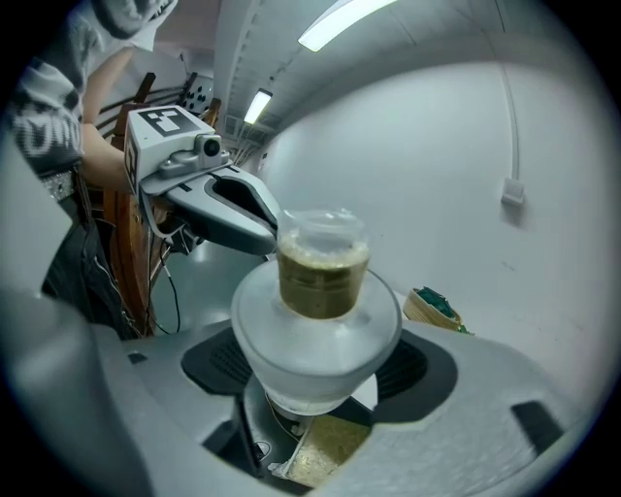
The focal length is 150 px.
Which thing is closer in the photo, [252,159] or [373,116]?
[373,116]

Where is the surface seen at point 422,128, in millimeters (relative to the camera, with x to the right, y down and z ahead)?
(592, -627, 536)

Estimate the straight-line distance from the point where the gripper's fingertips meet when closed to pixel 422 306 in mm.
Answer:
501

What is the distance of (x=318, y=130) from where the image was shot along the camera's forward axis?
1333 millimetres

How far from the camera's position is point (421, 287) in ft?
1.791

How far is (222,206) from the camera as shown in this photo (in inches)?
3.79

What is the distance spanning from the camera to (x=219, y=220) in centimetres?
8.9

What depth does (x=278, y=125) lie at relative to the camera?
8.228 feet

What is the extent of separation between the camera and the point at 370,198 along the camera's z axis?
81.6 cm

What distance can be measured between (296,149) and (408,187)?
1.600m

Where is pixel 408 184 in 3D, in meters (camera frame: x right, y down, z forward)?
(0.490, -0.312, 0.630)

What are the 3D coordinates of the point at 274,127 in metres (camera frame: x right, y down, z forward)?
(-0.791, -2.565, 2.599)

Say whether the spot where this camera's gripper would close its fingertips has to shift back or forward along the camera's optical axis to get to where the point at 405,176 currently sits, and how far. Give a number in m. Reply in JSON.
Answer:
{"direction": "forward", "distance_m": 0.535}

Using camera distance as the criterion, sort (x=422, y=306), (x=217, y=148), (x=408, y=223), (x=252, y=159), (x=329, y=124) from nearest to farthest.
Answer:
(x=217, y=148) → (x=422, y=306) → (x=408, y=223) → (x=329, y=124) → (x=252, y=159)

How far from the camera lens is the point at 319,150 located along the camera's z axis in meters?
1.284

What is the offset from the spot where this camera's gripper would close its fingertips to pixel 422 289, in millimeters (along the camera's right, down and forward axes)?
(419, 106, 347)

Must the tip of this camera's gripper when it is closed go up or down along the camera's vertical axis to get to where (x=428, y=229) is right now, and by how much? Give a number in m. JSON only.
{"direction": "up", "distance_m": 0.129}

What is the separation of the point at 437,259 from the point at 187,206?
0.755 m

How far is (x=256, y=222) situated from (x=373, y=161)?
3.181ft

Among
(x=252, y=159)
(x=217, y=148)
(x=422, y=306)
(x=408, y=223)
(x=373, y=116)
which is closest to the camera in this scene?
(x=217, y=148)

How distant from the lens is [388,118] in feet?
2.280

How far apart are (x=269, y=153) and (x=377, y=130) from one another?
2598 millimetres

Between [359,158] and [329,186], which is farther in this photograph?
[329,186]

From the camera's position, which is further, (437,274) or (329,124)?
(329,124)

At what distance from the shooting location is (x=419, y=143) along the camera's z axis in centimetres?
56.0

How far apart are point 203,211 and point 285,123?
10.129 feet

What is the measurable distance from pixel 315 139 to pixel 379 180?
1020mm
